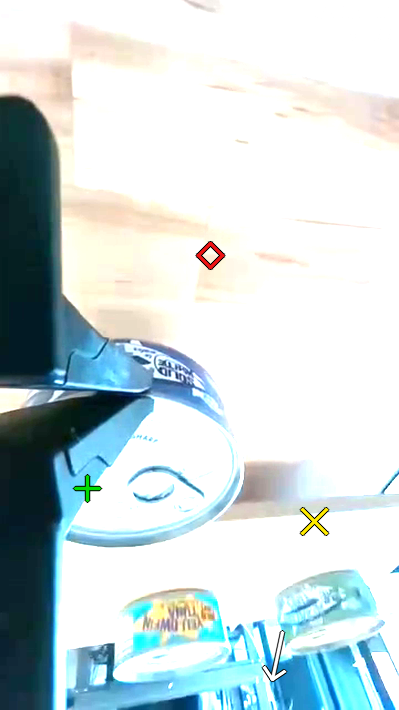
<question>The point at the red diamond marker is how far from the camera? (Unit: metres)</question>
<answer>0.152 metres</answer>
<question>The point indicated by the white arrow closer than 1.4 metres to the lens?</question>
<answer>no</answer>
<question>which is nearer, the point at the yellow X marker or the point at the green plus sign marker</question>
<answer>the point at the green plus sign marker</answer>
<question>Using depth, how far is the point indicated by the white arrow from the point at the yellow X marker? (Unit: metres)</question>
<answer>3.620 metres</answer>
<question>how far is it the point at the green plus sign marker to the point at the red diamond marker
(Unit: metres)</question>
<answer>0.112 metres</answer>
